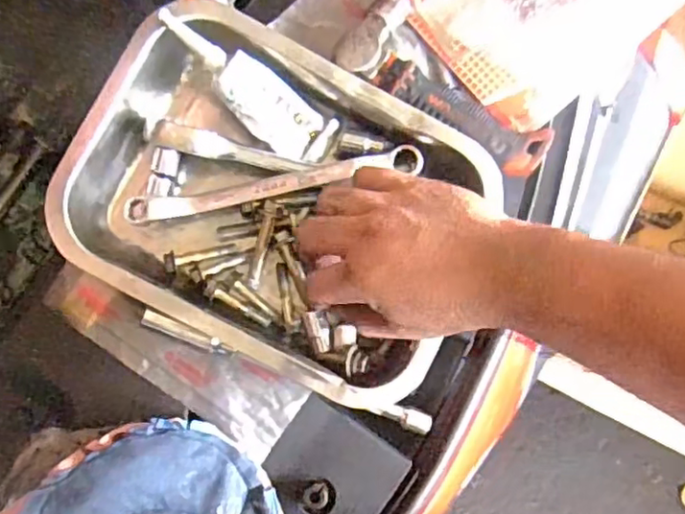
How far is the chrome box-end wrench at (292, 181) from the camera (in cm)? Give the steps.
Edge pixels: (123, 213), (424, 157)
Real size across the view ≈ 19.8 cm
Apparent size = sqrt((424 - 123)^2 + (213 - 157)^2) = 306 px
Focal length ≈ 640 px
Distance from the camera = focal length * real size / apparent size = 640 * 19.8 / 306 = 41.4 cm
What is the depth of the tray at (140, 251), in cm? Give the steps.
Edge pixels: (64, 151), (435, 351)
Real size across the view ≈ 27.0 cm
Apparent size = sqrt((435 - 64)^2 + (351 - 151)^2) = 421 px
Distance from the camera = focal length * real size / apparent size = 640 * 27.0 / 421 = 41.0 cm
